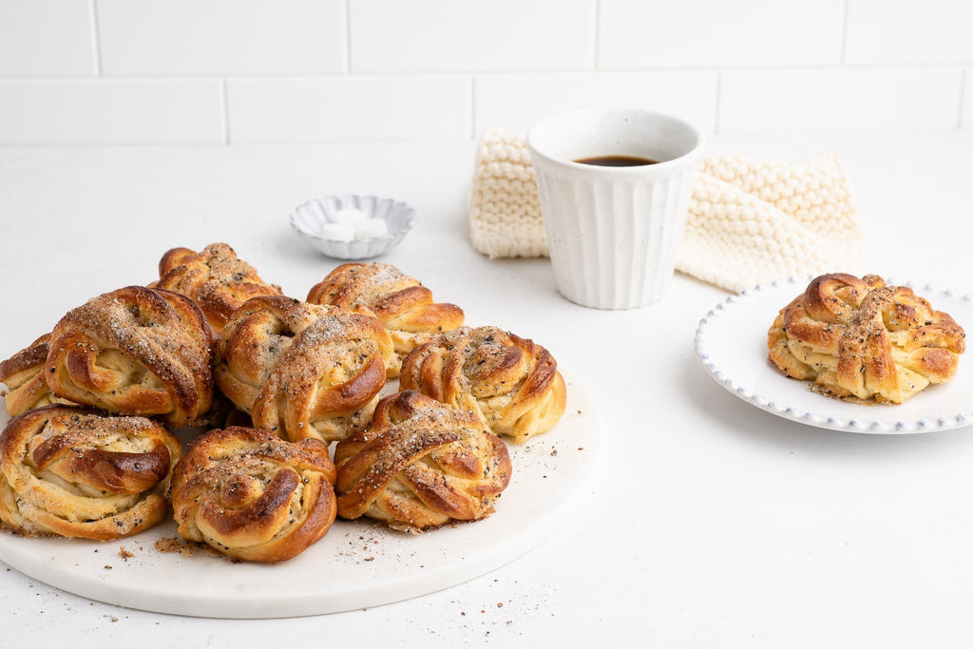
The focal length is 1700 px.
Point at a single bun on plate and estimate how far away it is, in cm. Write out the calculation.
Pixel: (864, 338)
Edges: (771, 329), (963, 351)
Apparent size = sqrt((963 - 771)^2 + (351 - 329)^2) = 193 px
True size ≈ 9.2 cm
Distance = focal length * true size / apparent size = 1700 * 9.2 / 193 = 81.0 cm
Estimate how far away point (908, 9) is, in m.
1.124
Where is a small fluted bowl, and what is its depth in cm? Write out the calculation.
Pixel: (371, 210)
Edges: (291, 224), (411, 224)
Apparent size = 411 - 291 = 120 px
True size ≈ 7.0 cm
Distance = focal length * true size / apparent size = 1700 * 7.0 / 120 = 99.2 cm
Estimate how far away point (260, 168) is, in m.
1.099
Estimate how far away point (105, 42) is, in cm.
110.3
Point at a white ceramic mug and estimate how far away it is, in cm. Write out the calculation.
Pixel: (613, 201)
Edges: (613, 307), (615, 108)
Apparent size = sqrt((615 - 613)^2 + (307 - 108)^2) = 199 px
True size ≈ 10.5 cm
Distance = focal length * true size / apparent size = 1700 * 10.5 / 199 = 89.7 cm
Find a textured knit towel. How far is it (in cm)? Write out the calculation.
Pixel: (718, 219)
Edges: (473, 199), (861, 231)
Apparent size = sqrt((861 - 473)^2 + (231 - 199)^2) = 389 px
True size ≈ 21.8 cm
Distance = focal length * true size / apparent size = 1700 * 21.8 / 389 = 95.3 cm
